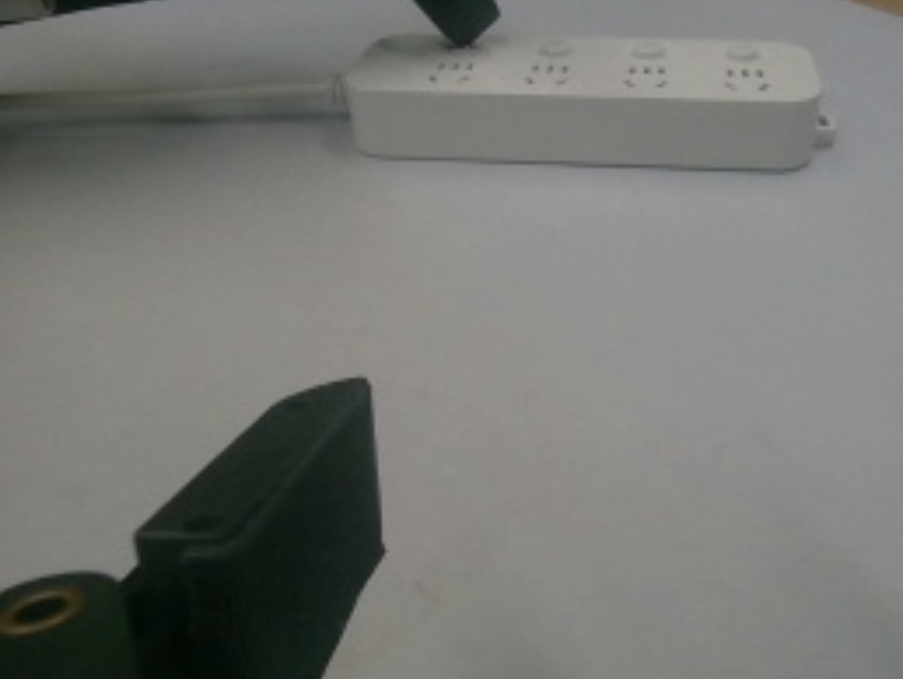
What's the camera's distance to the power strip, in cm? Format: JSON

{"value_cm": 31.0}

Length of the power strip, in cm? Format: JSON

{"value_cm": 19.4}

